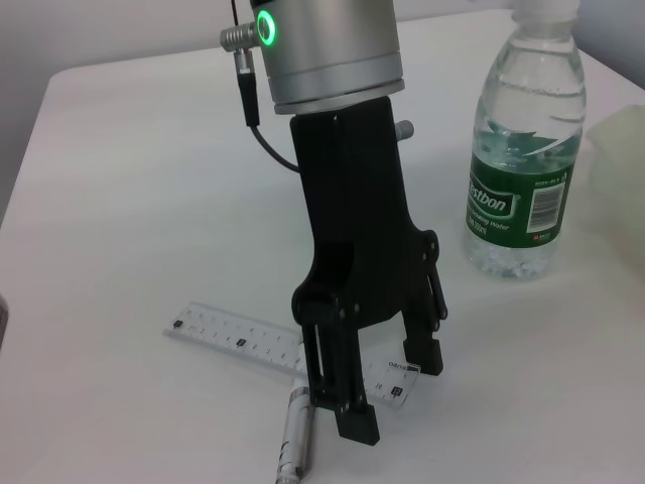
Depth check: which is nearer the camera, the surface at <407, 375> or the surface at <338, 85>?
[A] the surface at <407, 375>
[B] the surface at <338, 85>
B
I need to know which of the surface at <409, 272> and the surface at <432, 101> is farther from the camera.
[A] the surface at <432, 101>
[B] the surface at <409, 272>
A
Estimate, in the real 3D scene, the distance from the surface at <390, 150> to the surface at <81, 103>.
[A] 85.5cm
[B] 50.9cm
B
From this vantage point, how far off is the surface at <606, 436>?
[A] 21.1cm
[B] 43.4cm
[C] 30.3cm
C
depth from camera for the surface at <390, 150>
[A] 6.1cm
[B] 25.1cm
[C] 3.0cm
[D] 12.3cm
B
